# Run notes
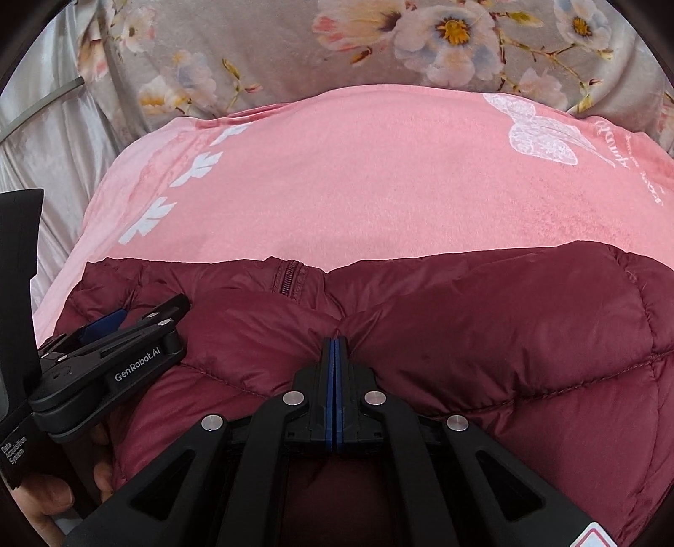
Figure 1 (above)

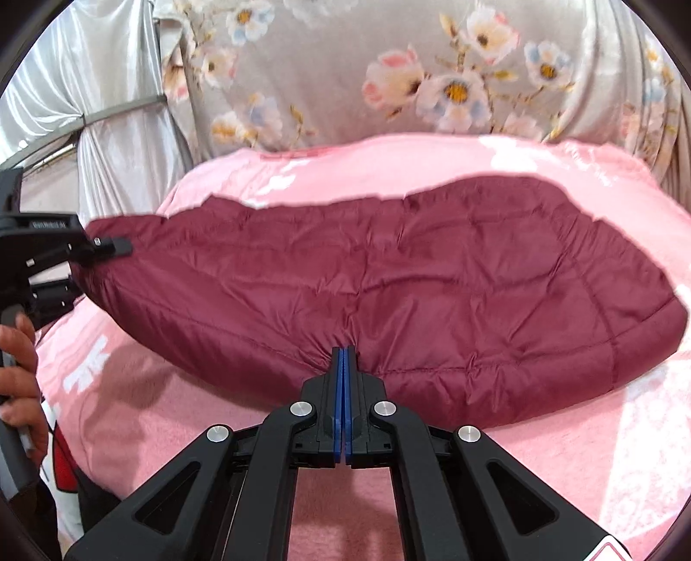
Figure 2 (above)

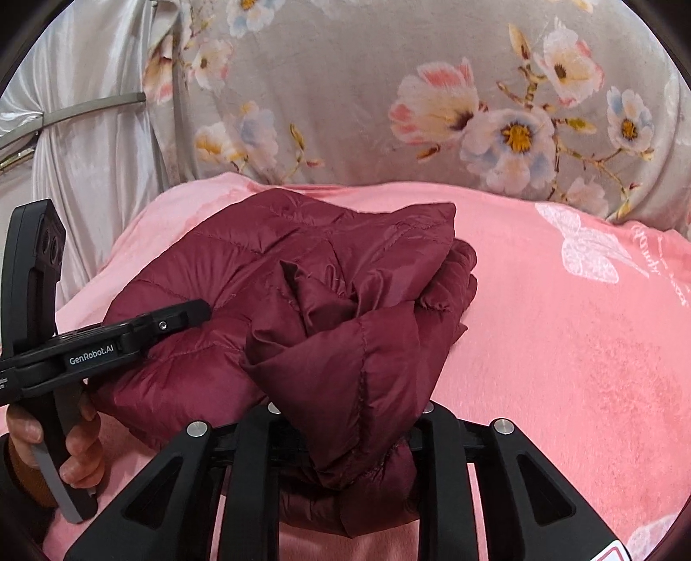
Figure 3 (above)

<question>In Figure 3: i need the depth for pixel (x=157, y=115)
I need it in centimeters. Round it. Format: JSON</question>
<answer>{"estimate_cm": 45}</answer>
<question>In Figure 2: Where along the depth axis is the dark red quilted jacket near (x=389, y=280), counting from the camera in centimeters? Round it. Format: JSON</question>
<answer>{"estimate_cm": 16}</answer>
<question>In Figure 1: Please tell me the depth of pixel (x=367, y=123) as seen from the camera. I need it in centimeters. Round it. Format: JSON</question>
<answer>{"estimate_cm": 32}</answer>
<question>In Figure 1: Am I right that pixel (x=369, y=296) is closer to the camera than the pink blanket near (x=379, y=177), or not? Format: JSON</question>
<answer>{"estimate": true}</answer>
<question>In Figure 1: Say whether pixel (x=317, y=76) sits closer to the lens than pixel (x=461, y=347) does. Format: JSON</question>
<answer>{"estimate": false}</answer>
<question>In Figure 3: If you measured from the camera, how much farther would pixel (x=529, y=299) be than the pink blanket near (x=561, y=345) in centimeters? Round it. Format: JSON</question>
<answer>{"estimate_cm": 6}</answer>
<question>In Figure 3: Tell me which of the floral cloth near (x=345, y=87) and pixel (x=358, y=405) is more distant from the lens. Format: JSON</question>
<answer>{"estimate": "floral cloth near (x=345, y=87)"}</answer>
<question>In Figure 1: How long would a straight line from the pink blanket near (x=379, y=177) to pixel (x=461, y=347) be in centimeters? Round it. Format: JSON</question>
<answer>{"estimate_cm": 21}</answer>
